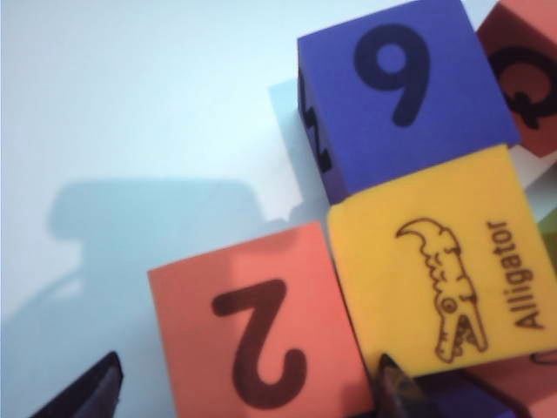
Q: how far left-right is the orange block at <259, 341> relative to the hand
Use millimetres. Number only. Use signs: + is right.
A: 2
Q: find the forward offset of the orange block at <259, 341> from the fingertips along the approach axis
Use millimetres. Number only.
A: 10
